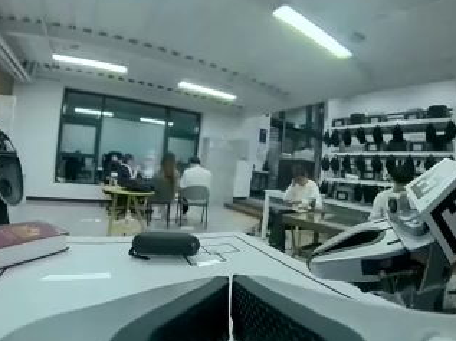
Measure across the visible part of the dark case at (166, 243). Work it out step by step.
Actual size ≈ 16.9 cm
Edge pixels: (131, 243), (199, 243)
Size in the image = 199 - 131 = 68 px
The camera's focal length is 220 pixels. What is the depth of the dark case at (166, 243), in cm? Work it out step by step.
Distance = focal length · actual size / size in the image = 220 · 16.9 / 68 = 54.7 cm
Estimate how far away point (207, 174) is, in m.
3.510
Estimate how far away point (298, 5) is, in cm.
204.3
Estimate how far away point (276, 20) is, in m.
2.371
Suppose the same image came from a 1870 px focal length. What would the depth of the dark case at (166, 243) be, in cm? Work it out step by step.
Distance = focal length · actual size / size in the image = 1870 · 16.9 / 68 = 464.7 cm
